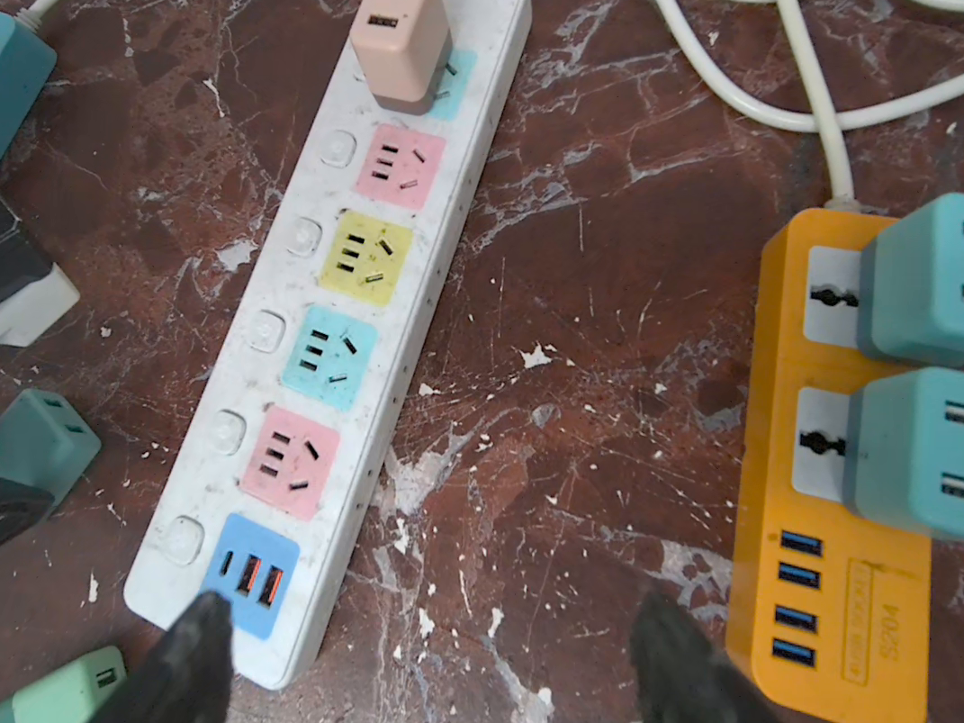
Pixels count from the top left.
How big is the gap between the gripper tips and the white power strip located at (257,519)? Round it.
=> about 17 centimetres
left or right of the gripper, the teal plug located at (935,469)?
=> right
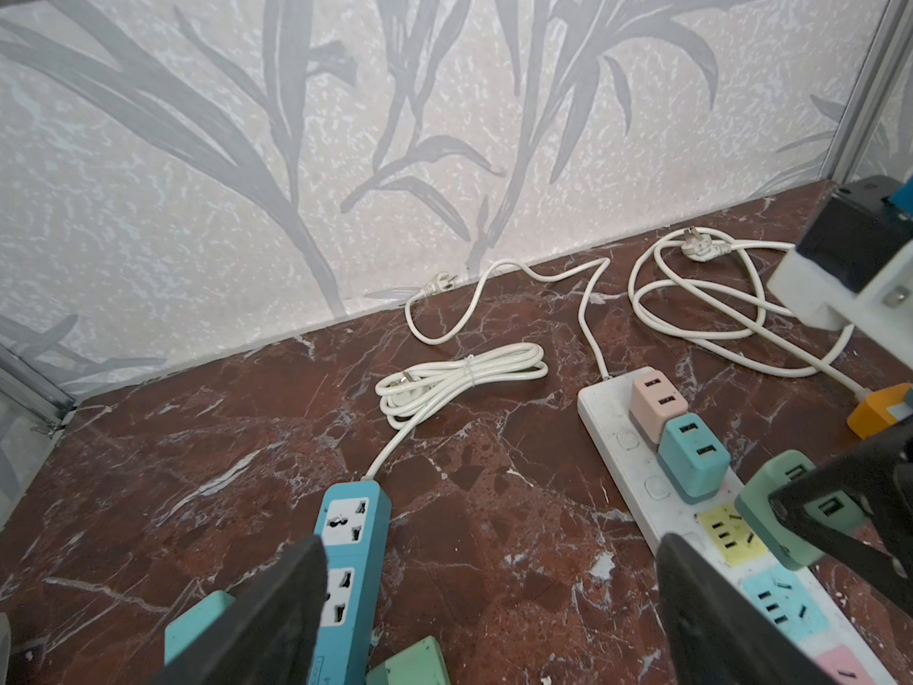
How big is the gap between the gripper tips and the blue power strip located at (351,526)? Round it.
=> about 26 centimetres
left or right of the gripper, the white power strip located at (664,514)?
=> right
